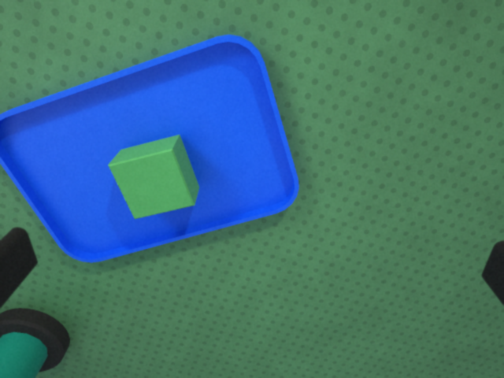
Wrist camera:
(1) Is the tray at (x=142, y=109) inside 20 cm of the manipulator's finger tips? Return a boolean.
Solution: false
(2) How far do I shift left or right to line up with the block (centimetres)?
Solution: 8.6 cm left
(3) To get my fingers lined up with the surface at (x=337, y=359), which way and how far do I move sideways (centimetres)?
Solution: 10.1 cm right
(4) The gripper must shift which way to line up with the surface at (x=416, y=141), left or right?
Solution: right
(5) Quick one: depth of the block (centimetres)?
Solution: 29.4 cm
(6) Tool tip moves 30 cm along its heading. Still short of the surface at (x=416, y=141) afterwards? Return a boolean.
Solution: false
